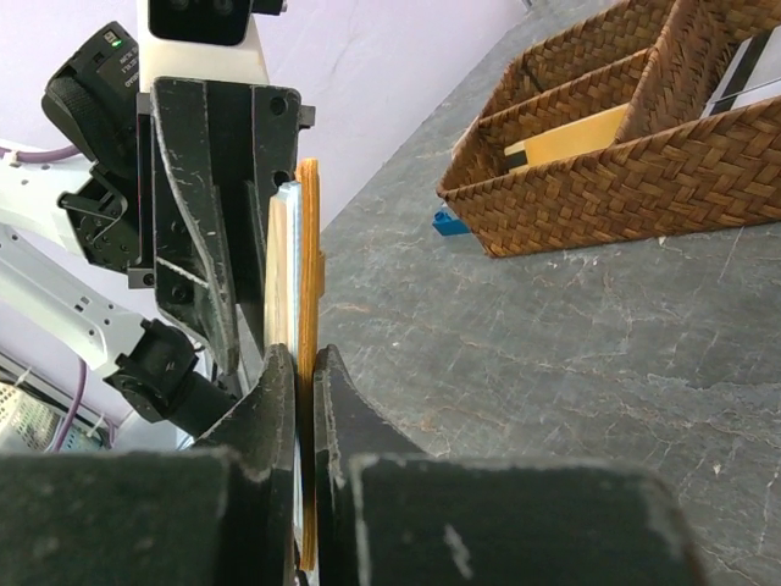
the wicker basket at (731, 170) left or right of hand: right
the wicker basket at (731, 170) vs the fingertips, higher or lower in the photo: higher
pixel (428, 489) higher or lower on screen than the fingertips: lower
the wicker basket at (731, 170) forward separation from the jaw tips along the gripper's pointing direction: 143mm
